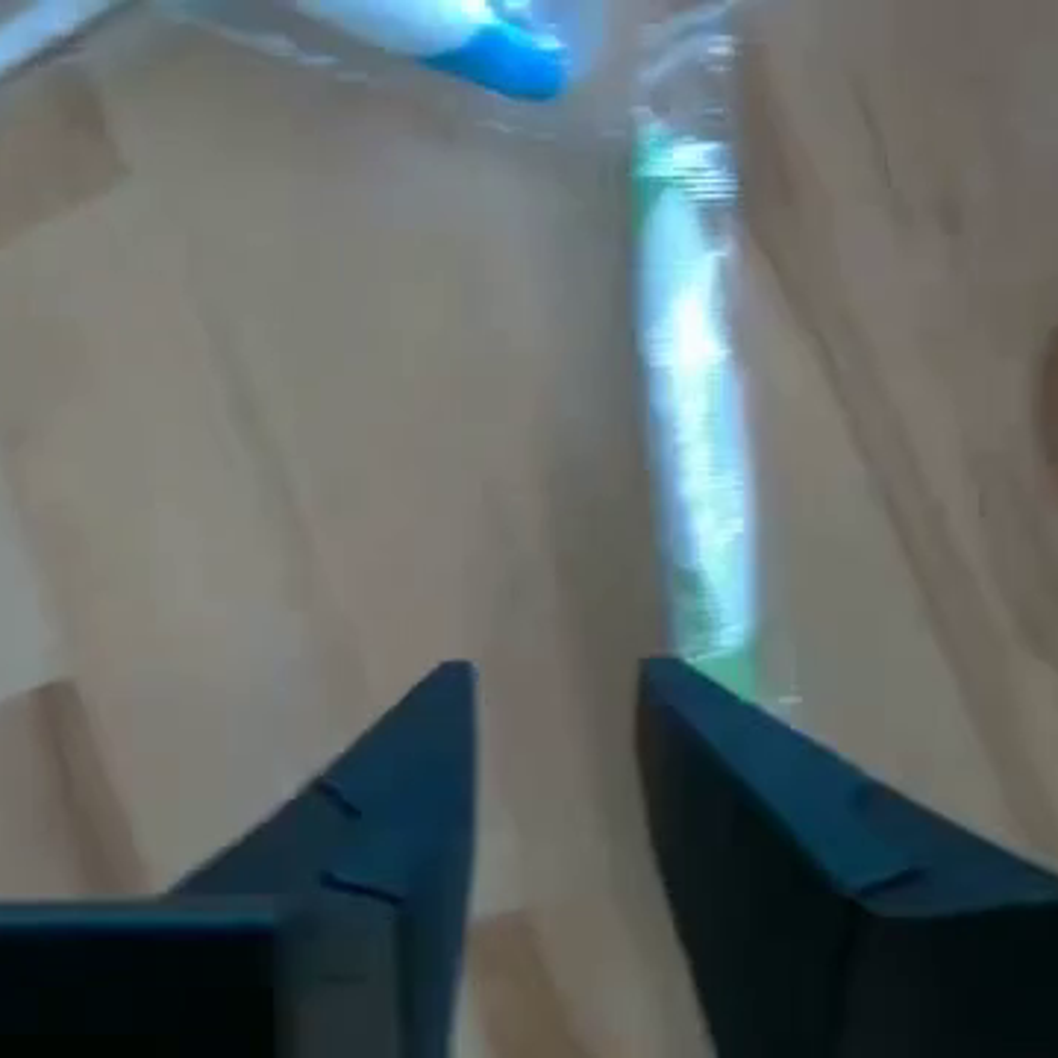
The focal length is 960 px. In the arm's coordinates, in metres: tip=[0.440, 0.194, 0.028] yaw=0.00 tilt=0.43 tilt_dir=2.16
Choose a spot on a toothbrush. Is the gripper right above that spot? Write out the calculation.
Toothbrush: pixel (515, 57)
Where the gripper would land: (605, 654)
Offset right in the image ≈ -0.010 m
Offset up in the image ≈ 0.079 m
Image right, in the arm's axes = (cos(yaw), sin(yaw)) = (cos(0.00), sin(0.00)) = (1.000, 0.000)
Image up, in the arm's axes = (-sin(yaw), cos(yaw)) = (0.000, 1.000)
Move = offset right × image right + offset up × image up = -0.010 × (1.000, 0.000) + 0.079 × (0.000, 1.000) = (-0.010, 0.079) m
Target = tip + move = (0.440, 0.194) + (-0.010, 0.079) = (0.430, 0.273) m
Distance to move = √((-0.010)² + 0.079²) = 0.080 m
Lined up (within 0.02 m)? 0.080 ≥ 0.02, so no
